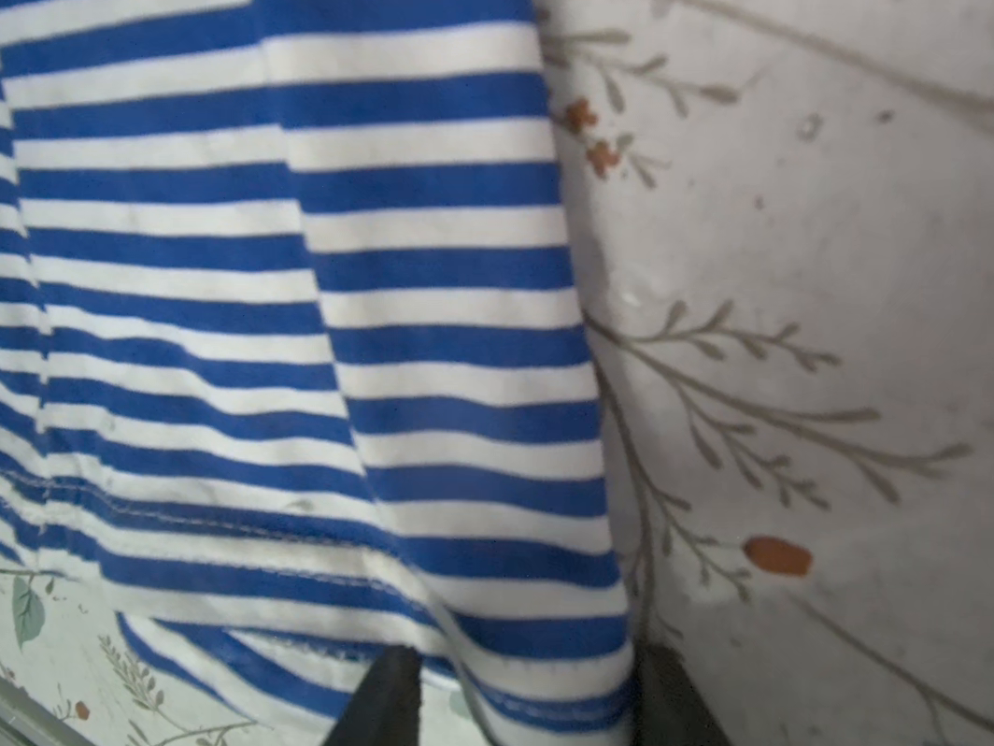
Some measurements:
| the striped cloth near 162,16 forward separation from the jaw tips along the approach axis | 3.3 cm |
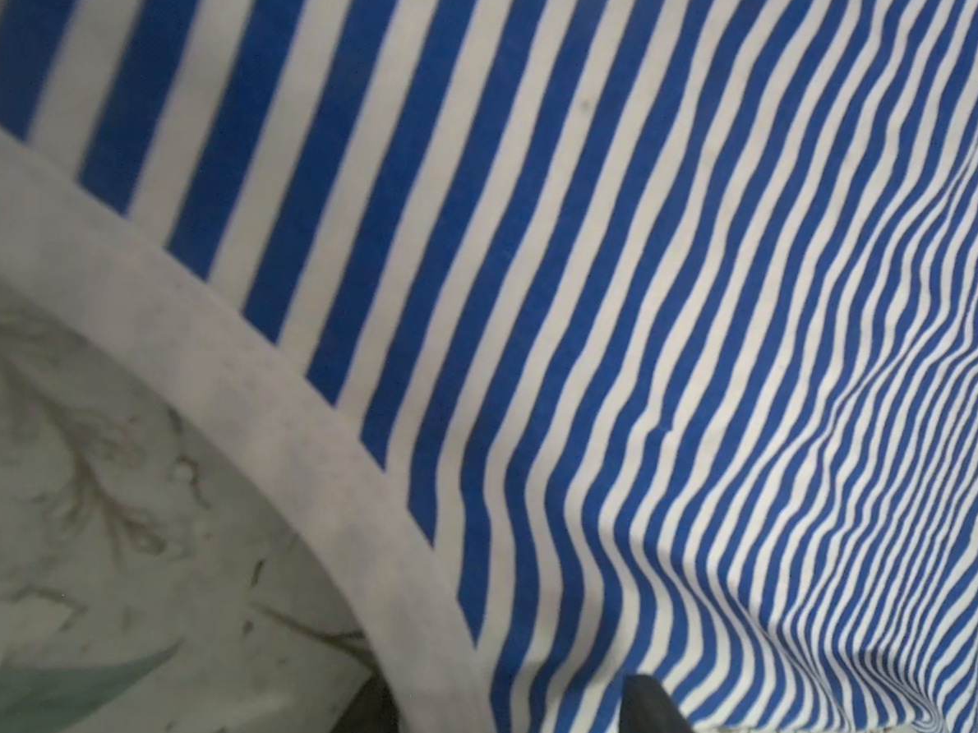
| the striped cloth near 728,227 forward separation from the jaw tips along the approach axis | 4.6 cm |
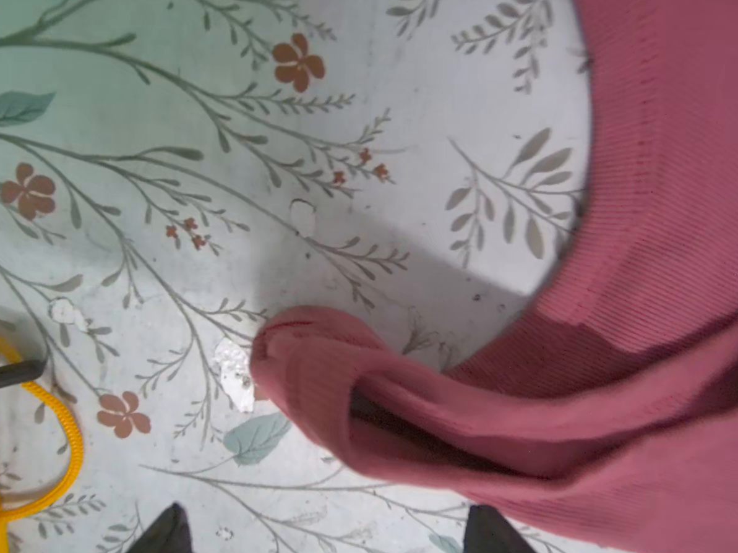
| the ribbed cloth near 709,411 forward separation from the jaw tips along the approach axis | 5.6 cm |
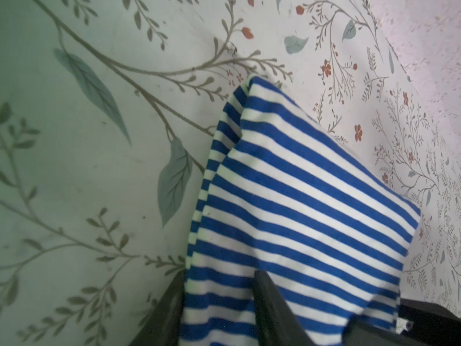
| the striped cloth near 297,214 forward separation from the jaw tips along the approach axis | 2.4 cm |
